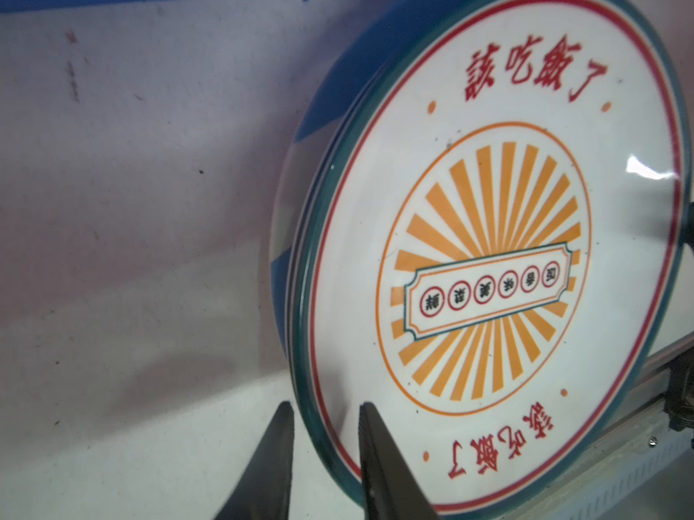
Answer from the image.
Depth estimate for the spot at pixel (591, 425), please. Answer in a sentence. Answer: In camera coordinates, the spot at pixel (591, 425) has a depth of 17.0 cm.
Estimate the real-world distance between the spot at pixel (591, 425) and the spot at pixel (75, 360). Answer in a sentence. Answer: The vector from the spot at pixel (591, 425) to the spot at pixel (75, 360) has a length of 24.3 cm.
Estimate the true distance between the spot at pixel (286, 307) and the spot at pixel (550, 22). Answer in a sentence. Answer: The spot at pixel (286, 307) and the spot at pixel (550, 22) sit about 12.1 cm from each other.
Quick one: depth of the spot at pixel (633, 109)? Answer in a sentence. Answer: Looking through the camera, the spot at pixel (633, 109) is about 13.2 cm away.
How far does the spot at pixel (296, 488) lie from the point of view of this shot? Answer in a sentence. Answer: In camera coordinates, the spot at pixel (296, 488) has a depth of 14.3 cm.
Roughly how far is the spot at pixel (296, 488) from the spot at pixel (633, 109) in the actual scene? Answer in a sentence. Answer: A straight line from the spot at pixel (296, 488) to the spot at pixel (633, 109) would be 22.0 cm long.
